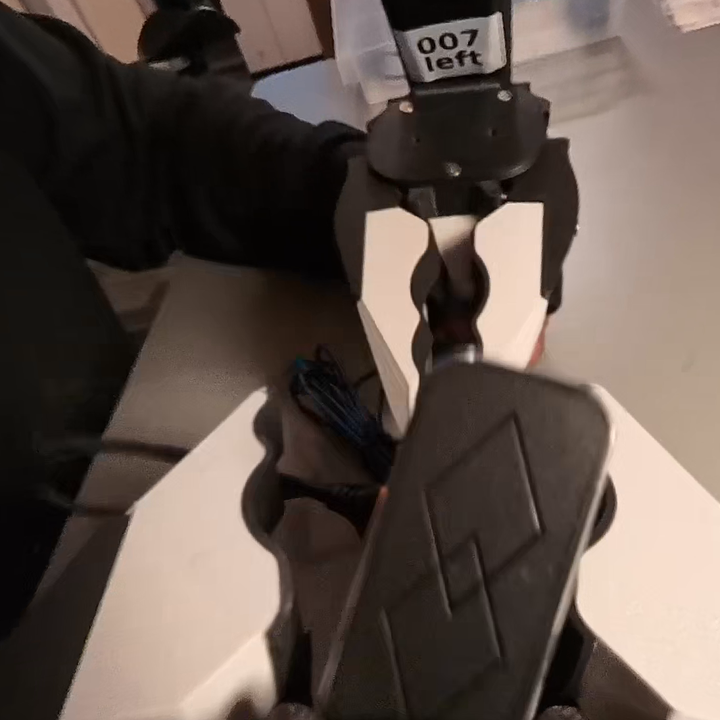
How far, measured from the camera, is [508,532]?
7.0 centimetres

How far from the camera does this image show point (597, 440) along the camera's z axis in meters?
0.073

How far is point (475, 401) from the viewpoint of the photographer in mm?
81

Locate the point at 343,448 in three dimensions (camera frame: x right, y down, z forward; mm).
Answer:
(-7, 52, 290)

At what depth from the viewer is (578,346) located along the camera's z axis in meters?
0.287

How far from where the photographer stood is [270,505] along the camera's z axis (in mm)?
108

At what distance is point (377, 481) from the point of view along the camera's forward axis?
261 mm

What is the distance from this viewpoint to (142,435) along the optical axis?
34.8 centimetres

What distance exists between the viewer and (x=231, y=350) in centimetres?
38.3

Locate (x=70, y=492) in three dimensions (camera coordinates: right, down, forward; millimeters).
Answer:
(-171, 85, 337)

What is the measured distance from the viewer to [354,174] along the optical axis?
23.2 cm
